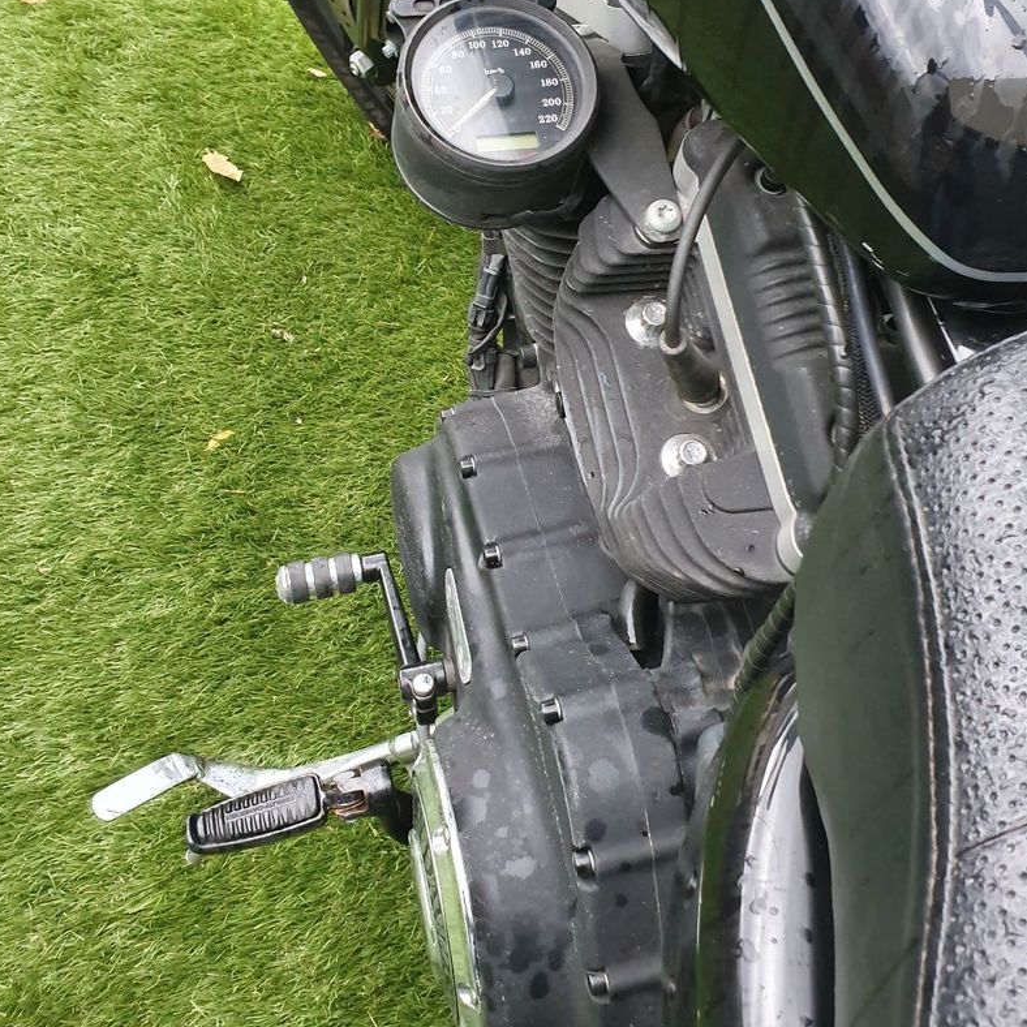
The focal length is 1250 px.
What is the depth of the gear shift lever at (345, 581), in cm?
89.5
